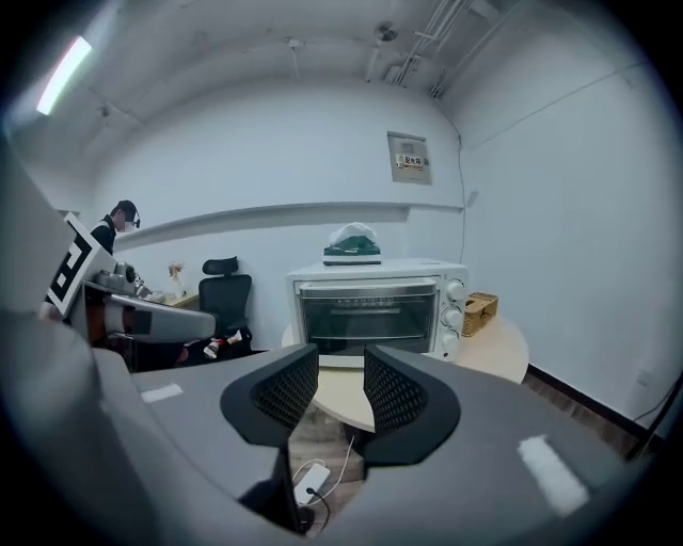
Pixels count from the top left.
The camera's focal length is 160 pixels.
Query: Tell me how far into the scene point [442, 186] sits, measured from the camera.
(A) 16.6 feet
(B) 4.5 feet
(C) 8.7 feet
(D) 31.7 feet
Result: B
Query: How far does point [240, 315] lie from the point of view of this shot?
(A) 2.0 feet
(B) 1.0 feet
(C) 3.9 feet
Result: C
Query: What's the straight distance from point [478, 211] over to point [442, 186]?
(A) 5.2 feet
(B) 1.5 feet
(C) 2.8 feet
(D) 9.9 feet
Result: B
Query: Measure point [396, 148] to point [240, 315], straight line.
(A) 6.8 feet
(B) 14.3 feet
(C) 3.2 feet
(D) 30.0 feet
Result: A
